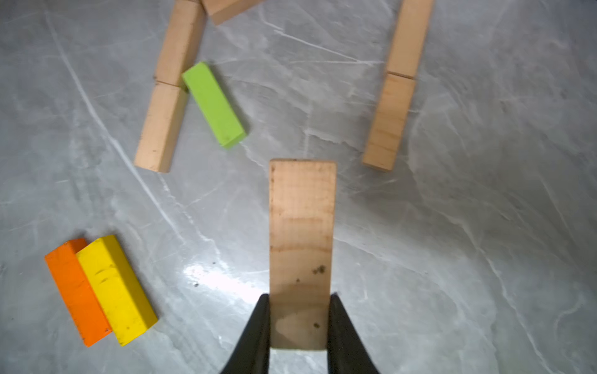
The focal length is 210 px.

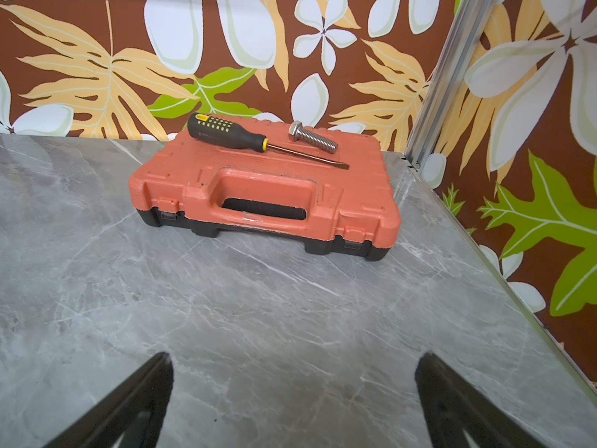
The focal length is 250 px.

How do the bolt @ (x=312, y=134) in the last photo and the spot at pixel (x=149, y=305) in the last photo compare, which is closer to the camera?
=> spot at pixel (x=149, y=305) in the last photo
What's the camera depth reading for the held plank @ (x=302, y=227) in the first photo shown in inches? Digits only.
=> 3.3
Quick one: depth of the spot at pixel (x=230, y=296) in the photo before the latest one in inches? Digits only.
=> 7.8
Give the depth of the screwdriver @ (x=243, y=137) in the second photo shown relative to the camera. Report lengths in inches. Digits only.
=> 11.1
